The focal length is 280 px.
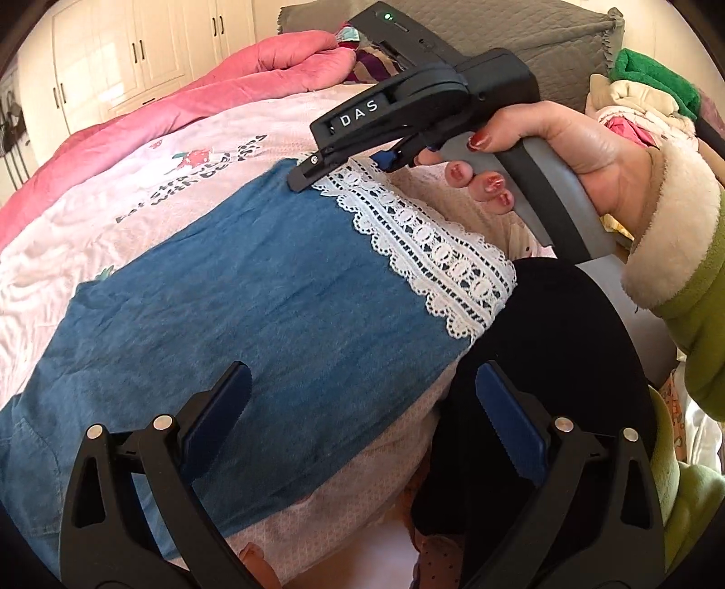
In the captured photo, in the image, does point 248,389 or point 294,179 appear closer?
point 248,389

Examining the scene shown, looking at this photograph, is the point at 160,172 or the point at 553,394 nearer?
the point at 553,394

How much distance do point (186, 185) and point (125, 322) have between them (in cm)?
23.5

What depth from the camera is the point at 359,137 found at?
0.425ft

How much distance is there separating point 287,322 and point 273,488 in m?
0.09

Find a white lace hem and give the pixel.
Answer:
(435, 244)

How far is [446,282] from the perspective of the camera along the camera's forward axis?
171 millimetres

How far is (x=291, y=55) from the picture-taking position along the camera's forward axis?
0.78 meters

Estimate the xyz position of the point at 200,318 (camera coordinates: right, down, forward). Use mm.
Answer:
(-96, 17, 145)

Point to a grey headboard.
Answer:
[521,36]

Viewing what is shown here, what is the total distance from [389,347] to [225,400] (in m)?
0.09

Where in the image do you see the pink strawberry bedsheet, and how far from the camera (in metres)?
(136, 190), 0.307 metres

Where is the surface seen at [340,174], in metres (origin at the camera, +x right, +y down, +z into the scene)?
(-0.017, -0.094, 0.213)

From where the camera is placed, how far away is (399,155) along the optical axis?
0.655 ft

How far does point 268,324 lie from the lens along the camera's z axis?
5.76 inches

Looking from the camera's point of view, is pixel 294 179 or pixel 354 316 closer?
pixel 354 316

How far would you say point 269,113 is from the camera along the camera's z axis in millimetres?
471

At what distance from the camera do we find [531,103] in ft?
0.34

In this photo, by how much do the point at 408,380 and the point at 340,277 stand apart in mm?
72

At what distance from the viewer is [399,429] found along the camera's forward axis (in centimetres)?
14.3
